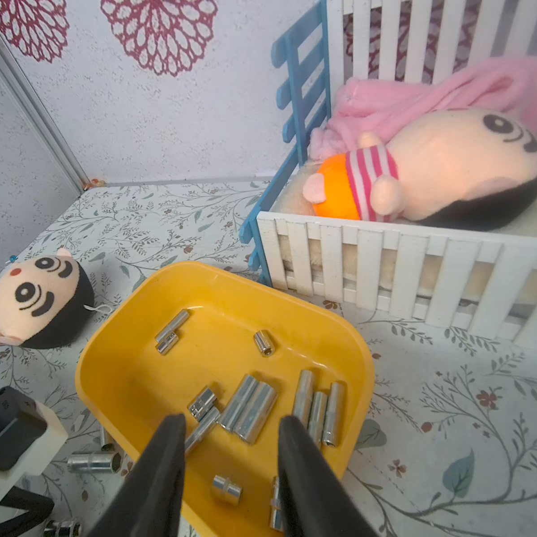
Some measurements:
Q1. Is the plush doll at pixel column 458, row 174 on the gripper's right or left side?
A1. right

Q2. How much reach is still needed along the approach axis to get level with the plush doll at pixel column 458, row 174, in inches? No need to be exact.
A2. 7 inches

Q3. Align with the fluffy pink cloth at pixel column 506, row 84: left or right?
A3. right

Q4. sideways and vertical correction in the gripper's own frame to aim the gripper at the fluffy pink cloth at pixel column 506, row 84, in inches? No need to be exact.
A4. 10 inches right, 4 inches up

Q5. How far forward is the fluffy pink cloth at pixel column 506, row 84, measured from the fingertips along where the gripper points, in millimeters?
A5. 243 millimeters

